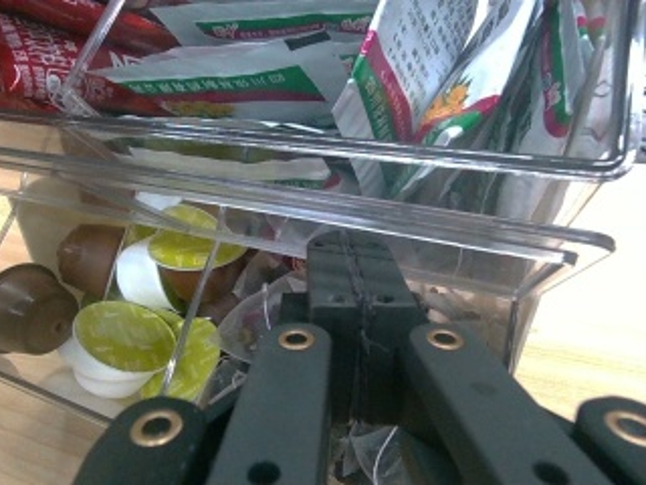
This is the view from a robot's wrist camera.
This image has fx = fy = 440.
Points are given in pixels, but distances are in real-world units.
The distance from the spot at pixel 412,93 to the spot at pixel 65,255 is 9 inches.
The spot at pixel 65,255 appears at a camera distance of 10 inches.
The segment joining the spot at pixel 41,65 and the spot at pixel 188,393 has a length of 6 inches.
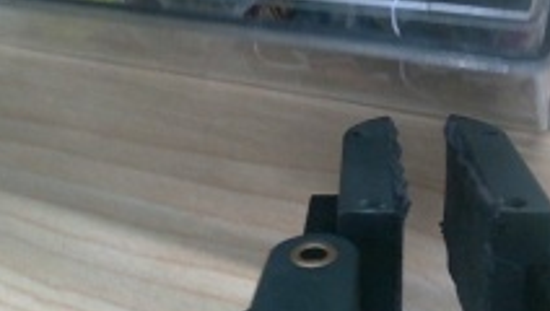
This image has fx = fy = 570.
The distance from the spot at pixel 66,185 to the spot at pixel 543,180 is 6 inches.
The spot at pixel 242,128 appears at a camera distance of 8 inches.
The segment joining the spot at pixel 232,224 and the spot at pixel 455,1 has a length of 4 inches.
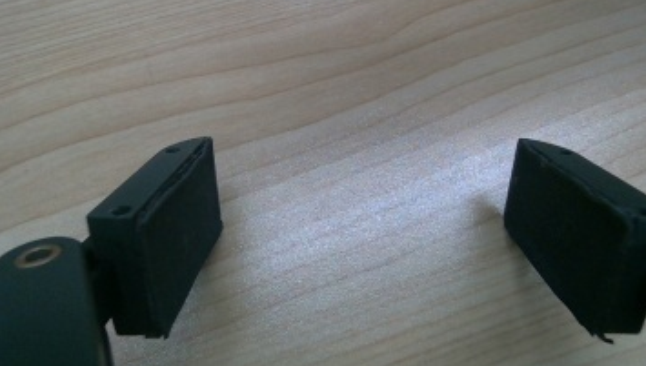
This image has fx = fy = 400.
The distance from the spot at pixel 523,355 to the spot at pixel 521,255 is 1 inch.
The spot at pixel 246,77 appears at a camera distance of 5 inches.
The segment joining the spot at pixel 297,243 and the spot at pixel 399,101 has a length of 2 inches.
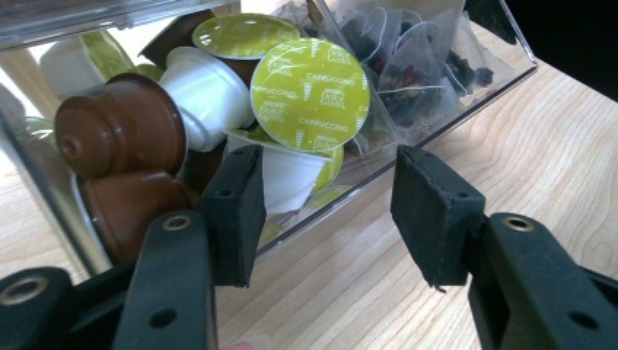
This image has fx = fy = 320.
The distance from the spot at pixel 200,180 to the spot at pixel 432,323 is 6 inches.
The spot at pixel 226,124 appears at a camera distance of 6 inches.
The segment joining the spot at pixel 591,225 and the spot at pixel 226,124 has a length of 11 inches.
